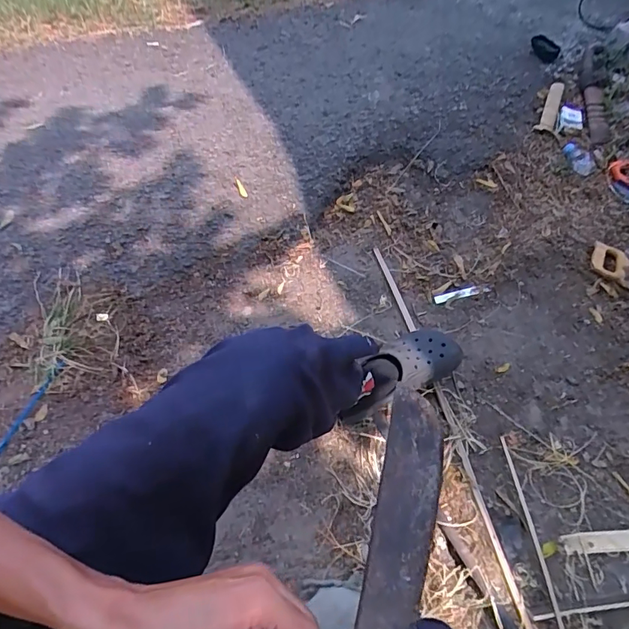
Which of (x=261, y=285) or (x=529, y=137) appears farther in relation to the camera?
(x=529, y=137)

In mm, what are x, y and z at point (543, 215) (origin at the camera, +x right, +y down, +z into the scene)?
(653, -283, 1286)

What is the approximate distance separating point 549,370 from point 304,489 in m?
0.61

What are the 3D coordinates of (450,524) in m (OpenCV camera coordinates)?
(0.243, 0.375, 0.806)

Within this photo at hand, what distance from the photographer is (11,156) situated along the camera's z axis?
4.448 feet

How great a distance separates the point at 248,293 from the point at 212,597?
2.862 ft

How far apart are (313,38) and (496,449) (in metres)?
1.64

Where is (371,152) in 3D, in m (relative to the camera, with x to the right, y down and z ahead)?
(0.170, -0.488, 1.357)

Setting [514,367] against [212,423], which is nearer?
[212,423]

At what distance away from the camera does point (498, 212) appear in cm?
129.2

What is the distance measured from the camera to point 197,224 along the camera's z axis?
120.1 cm

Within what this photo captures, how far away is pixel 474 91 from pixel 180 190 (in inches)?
40.34

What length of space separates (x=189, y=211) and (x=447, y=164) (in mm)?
771

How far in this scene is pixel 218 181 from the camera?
1259 mm

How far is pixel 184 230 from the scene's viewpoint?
1187 mm

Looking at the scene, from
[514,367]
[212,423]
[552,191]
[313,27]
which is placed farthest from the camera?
[313,27]

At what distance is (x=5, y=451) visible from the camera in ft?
2.94

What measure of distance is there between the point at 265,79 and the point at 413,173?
2.164 ft

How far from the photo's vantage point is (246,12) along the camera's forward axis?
2.06 meters

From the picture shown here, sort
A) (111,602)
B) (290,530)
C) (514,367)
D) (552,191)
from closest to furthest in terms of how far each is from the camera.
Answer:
(111,602)
(290,530)
(514,367)
(552,191)

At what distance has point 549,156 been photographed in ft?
4.50

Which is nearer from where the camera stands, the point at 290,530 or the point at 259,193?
the point at 290,530

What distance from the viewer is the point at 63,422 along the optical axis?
93.4 centimetres
